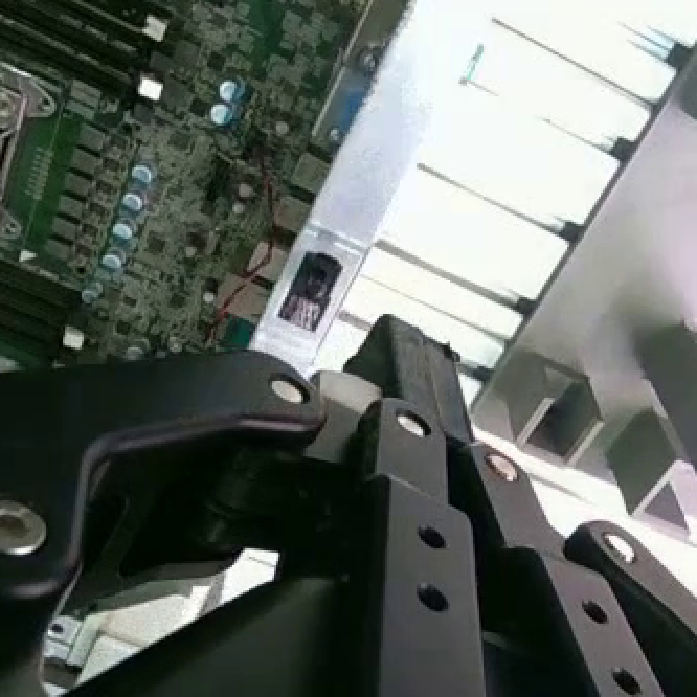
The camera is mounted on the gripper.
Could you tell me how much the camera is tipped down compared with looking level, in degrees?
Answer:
64
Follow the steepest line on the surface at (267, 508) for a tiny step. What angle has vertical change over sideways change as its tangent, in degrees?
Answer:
30
